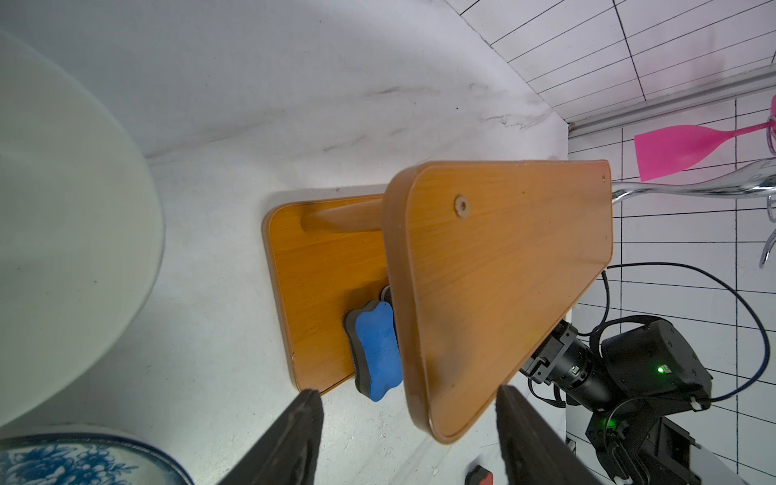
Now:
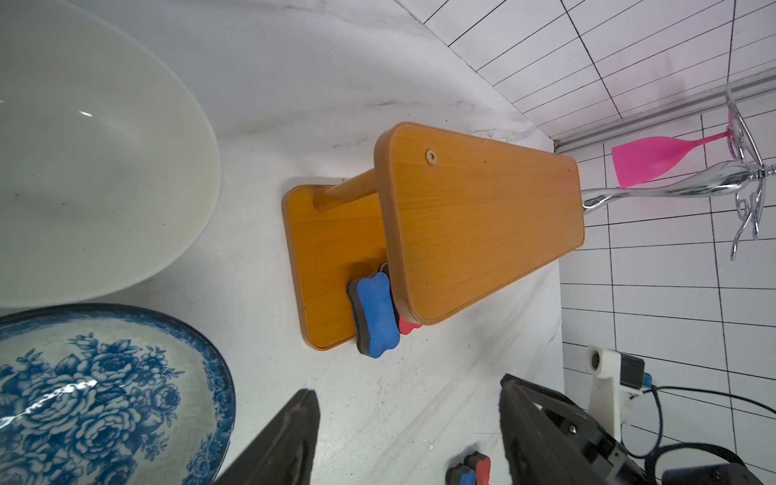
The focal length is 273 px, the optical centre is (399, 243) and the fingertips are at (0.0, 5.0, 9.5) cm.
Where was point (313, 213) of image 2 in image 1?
[300, 237]
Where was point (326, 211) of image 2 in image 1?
[317, 234]
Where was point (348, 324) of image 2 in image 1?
[346, 362]
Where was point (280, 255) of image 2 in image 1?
[261, 291]
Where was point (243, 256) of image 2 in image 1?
[213, 298]
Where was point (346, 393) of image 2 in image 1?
[344, 435]
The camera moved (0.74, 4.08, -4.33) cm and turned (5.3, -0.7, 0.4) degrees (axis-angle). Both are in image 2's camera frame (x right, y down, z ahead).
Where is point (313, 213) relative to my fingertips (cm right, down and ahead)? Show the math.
Same point in image 1: (300, 237)
Lens distortion: small
With the camera's turn undone = (300, 237) rotated by (-5.3, 0.7, -0.4) degrees = (304, 263)
Disparity in y = 263 − 213 = 50 px
Pixels from centre = 263 − 243 = 20 px
Depth = (focal length × move down − pixels from centre × move ahead) / disparity = (273 × 4.08 − 20 × (-4.33)) / 50 = (1113.84 − (-86.6)) / 50 = 1200.44 / 50 = 24.0 cm
Right of the camera = (x − centre x) × depth / focal length = (313 − 399) × 24.0 / 273 = -7.6 cm
Down from the camera = (y − centre y) × depth / focal length = (213 − 243) × 24.0 / 273 = -2.6 cm
Offset = (right, down, depth) − fingertips = (-7.6, -2.6, 24.0) − (0.0, 5.0, 9.5) = (-7.6, -7.6, 14.5) cm
Between the fingers? no
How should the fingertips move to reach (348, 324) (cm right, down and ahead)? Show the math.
Same point in image 1: (346, 362)
Lens distortion: small
With the camera's turn undone = (346, 362) rotated by (-5.3, 0.7, -0.4) degrees = (348, 393)
Disparity in y = 393 − 324 = 69 px
Pixels from centre = 393 − 243 = 150 px
Depth = (focal length × move down − pixels from centre × move ahead) / disparity = (273 × 4.08 − 150 × (-4.33)) / 69 = (1113.84 − (-649.5)) / 69 = 1763.34 / 69 = 25.6 cm
Right of the camera ≈ -4.7 cm
Down from the camera ≈ 7.1 cm
Offset = (right, down, depth) − fingertips = (-4.7, 7.1, 25.6) − (0.0, 5.0, 9.5) = (-4.7, 2.1, 16.1) cm
Between the fingers? no
